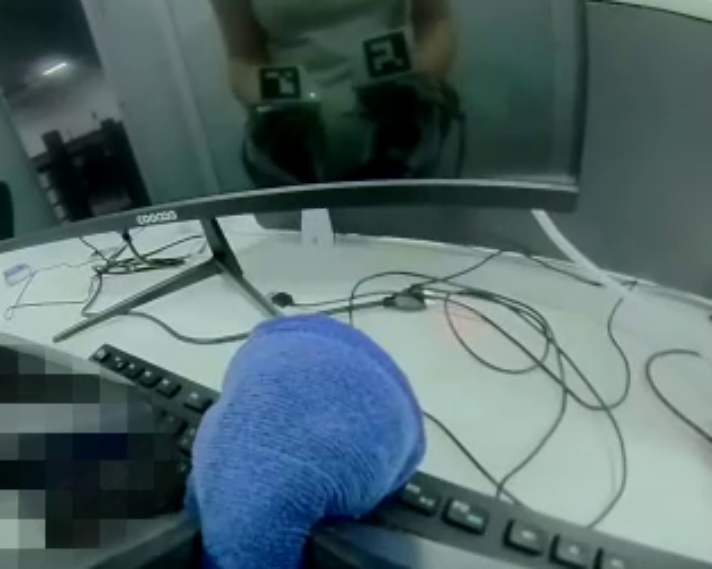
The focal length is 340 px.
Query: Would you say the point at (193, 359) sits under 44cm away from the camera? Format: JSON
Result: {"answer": true}
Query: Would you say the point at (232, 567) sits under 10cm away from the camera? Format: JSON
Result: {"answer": true}
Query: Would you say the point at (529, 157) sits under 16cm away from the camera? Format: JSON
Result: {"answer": false}
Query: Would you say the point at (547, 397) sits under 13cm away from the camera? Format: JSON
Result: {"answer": false}
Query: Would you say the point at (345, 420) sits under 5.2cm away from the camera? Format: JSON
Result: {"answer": false}
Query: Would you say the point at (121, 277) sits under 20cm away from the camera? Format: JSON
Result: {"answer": false}
